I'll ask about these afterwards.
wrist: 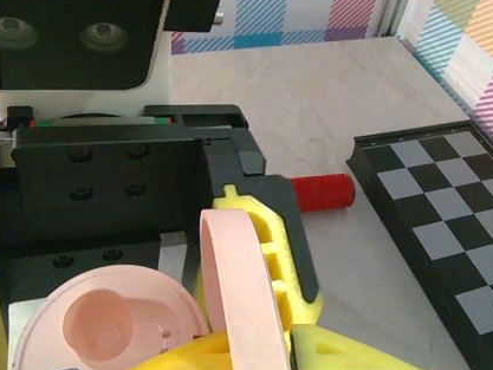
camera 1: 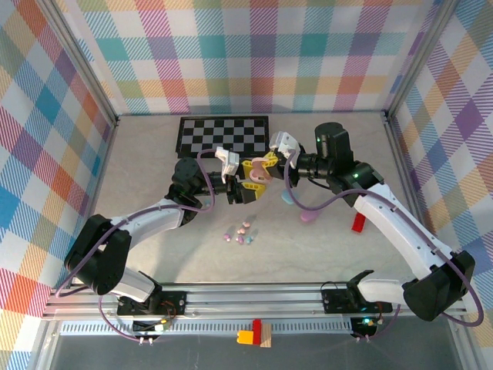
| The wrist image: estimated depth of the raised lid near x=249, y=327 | 2.7 inches. |
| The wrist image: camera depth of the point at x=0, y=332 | 4.6 inches. |
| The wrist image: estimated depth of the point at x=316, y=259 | 19.2 inches. |
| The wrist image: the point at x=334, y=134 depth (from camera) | 24.5 inches. |
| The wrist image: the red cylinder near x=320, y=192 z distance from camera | 19.9 inches. |
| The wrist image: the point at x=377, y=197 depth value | 20.7 inches. |
